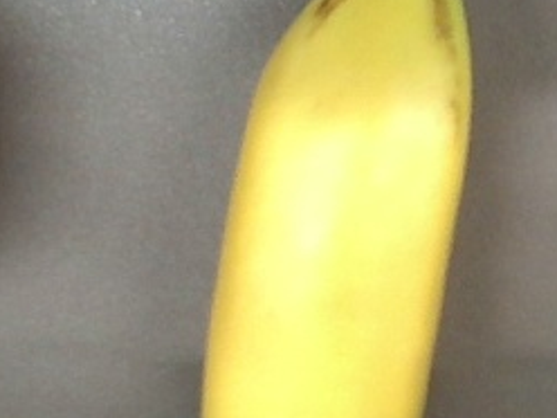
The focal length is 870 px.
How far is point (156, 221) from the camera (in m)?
0.171
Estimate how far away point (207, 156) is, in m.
0.166
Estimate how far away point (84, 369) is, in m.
0.181
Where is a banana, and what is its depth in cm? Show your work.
Position in the image: (358, 133)
Edge pixels: (212, 307), (436, 325)
Apparent size = sqrt((436 - 212)^2 + (325 - 307)^2) = 225 px
Real size ≈ 3.4 cm
Depth = focal length * real size / apparent size = 870 * 3.4 / 225 = 13.1 cm
